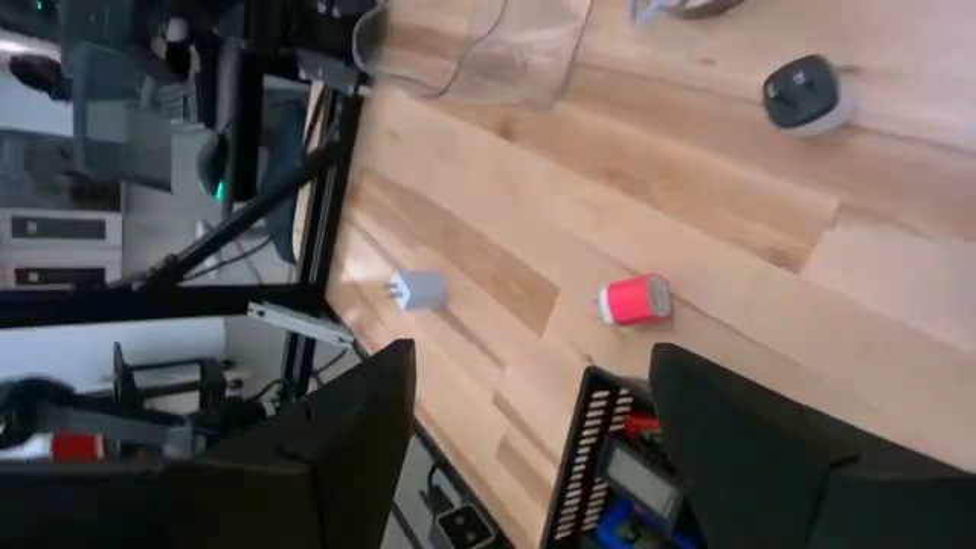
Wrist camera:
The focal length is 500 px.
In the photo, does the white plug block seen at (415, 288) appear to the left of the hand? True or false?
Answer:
true
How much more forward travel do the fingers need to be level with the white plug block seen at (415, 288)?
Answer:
354 mm
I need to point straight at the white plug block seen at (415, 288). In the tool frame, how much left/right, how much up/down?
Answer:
left 83 mm, down 126 mm
